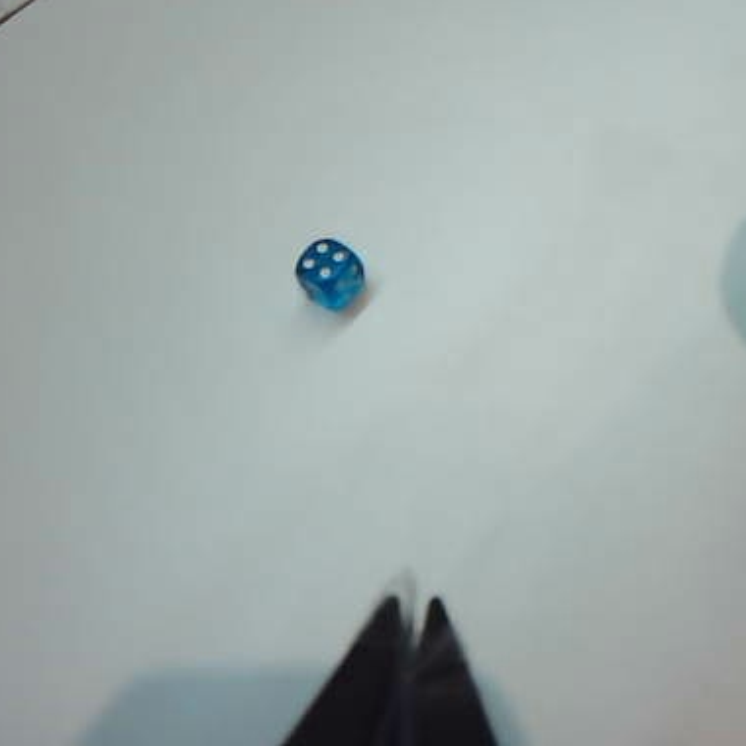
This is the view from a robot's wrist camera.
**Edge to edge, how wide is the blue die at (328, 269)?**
around 0.016 m

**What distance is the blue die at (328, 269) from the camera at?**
around 0.200 m

